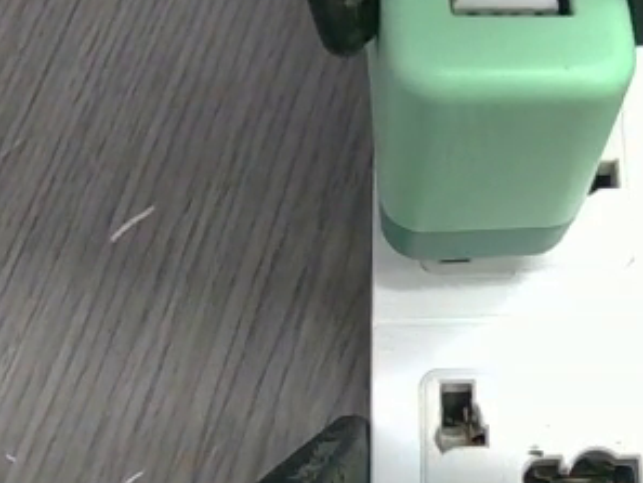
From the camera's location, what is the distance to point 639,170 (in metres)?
0.146

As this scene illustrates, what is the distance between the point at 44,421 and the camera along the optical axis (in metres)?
0.178

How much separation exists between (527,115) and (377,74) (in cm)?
1.7

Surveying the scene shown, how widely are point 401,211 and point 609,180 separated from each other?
4.9 centimetres

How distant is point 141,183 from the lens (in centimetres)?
19.5

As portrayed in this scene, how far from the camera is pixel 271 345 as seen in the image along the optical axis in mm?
177

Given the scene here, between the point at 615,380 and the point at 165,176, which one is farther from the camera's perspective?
the point at 165,176

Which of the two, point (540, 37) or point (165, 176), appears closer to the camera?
point (540, 37)

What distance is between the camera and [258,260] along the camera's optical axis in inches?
7.26

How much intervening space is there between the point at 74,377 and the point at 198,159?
48mm

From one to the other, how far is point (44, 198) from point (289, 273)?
49 millimetres

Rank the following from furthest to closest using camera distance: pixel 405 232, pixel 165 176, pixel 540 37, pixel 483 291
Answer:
pixel 165 176 > pixel 483 291 > pixel 405 232 > pixel 540 37

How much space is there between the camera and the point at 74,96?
205 mm

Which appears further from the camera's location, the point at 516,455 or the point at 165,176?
the point at 165,176

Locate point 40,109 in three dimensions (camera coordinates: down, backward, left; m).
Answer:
(-0.025, -0.205, 0.053)

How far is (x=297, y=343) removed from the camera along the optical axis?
0.176 m

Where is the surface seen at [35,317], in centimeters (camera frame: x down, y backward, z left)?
(1.4, -18.6, 5.0)

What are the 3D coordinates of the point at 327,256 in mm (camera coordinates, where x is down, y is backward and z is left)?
(3, -183, -2)

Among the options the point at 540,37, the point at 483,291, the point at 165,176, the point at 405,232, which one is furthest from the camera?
the point at 165,176

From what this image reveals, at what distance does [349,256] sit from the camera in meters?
0.182

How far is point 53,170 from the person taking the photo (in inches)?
7.83

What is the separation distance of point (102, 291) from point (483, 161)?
10.3cm
